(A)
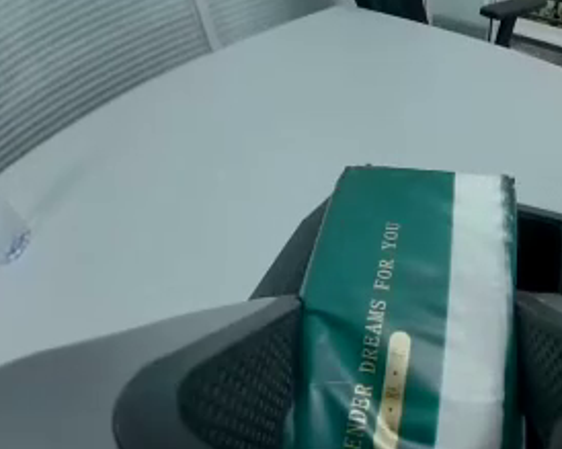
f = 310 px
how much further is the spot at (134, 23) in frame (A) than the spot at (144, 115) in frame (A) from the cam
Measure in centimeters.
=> 23.1 centimeters.
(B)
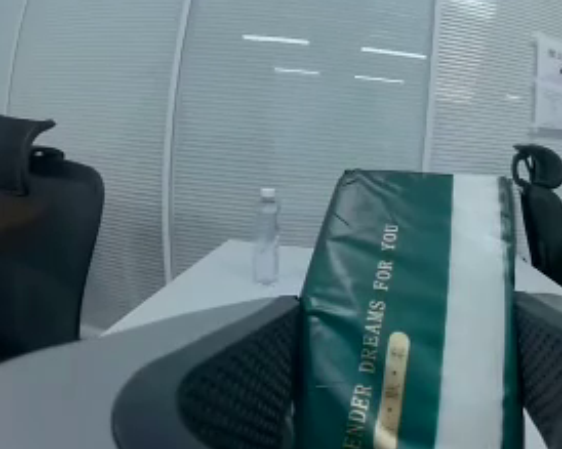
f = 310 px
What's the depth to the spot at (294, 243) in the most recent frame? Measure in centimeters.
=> 133.7 centimeters.
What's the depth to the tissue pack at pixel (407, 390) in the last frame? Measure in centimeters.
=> 7.8 centimeters.
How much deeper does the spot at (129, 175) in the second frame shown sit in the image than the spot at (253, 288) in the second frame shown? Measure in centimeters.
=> 65.0 centimeters.
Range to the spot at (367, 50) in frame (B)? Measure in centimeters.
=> 107.9 centimeters.
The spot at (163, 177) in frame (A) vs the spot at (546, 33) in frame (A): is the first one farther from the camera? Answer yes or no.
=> No.
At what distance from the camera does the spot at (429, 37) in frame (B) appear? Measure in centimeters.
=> 100.9 centimeters.
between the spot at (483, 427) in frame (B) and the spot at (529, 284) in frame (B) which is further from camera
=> The spot at (529, 284) in frame (B).
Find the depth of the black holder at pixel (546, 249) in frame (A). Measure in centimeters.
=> 11.8 centimeters.
